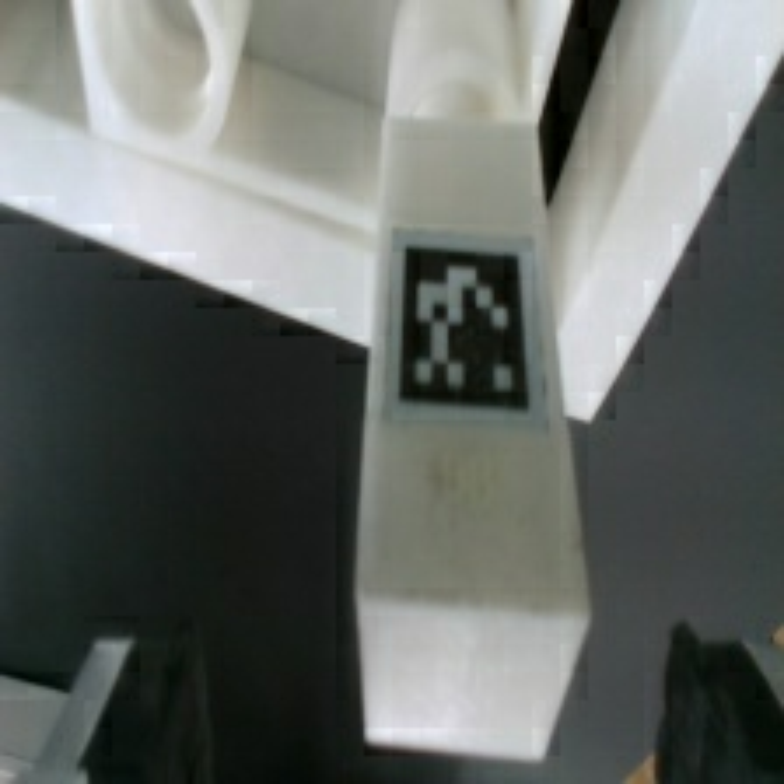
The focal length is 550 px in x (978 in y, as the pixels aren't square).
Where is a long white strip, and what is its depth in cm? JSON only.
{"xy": [680, 82], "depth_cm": 11.5}
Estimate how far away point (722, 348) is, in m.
0.189
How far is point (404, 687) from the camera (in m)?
0.082
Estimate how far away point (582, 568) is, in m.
0.073
